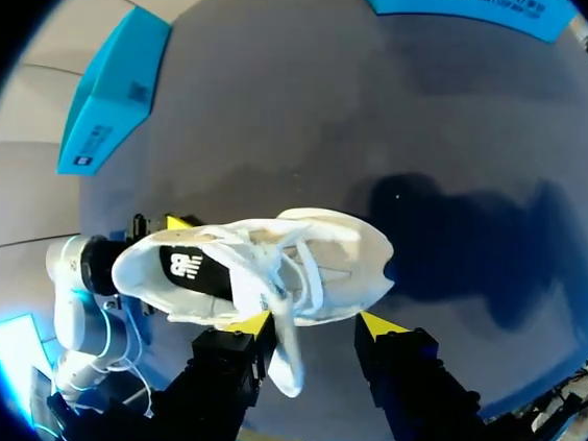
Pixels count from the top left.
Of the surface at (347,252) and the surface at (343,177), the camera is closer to the surface at (347,252).
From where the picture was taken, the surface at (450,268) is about 172 millimeters away.
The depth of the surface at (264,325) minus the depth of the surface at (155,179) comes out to -207 millimeters.
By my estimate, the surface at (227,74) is 252 millimeters from the camera.
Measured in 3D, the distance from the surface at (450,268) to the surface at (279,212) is 186 millimeters.
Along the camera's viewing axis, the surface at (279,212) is 230 millimeters out.
